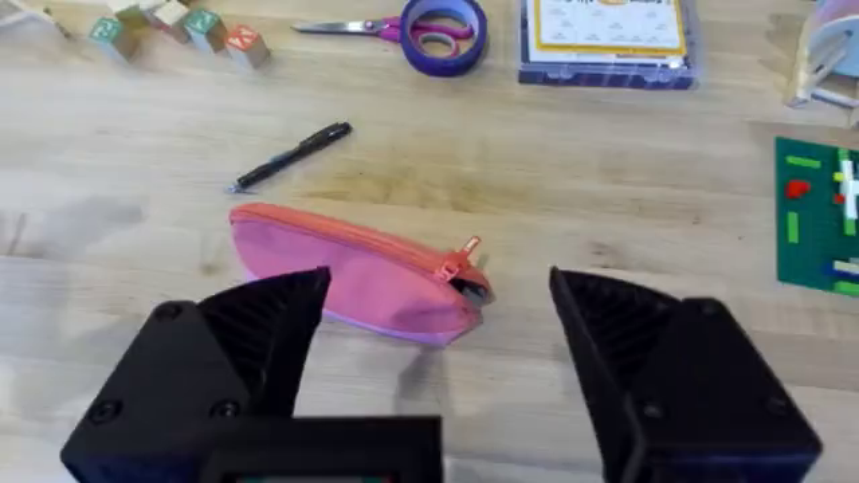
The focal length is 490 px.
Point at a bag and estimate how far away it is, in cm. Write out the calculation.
Pixel: (356, 275)
Endpoints: (238, 256), (491, 296)
Span in the image = √((491 - 238)² + (296 - 256)²) = 256 px
Actual span ≈ 23.0 cm
Distance = focal length × actual span / span in the image = 490 × 23.0 / 256 = 44.0 cm
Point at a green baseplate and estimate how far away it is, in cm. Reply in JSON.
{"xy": [819, 215], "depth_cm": 48.1}
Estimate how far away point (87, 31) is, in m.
0.584
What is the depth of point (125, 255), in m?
0.480
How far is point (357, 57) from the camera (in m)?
0.561
